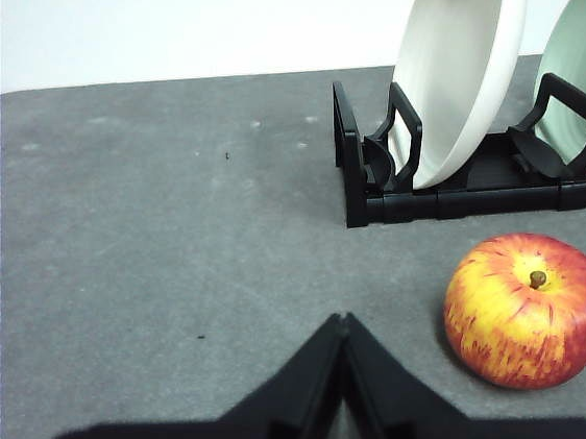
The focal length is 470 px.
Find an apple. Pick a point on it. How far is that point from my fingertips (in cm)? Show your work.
Where the fingertips would meet: at (345, 347), depth ~ 12.3 cm
Apple: at (529, 309), depth ~ 20.8 cm
Forward = object depth - fingertip depth = 20.8 - 12.3 = 8.5 cm
Right of the fingertips ~ 8.1 cm
Down from the fingertips ~ 0.4 cm
Straight-line distance = sqrt(forward**2 + right**2 + down**2) = sqrt(8.5**2 + 8.1**2 + 0.4**2) = 11.7 cm
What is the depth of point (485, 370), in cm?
22.8
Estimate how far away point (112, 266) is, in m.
0.334
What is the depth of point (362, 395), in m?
0.088
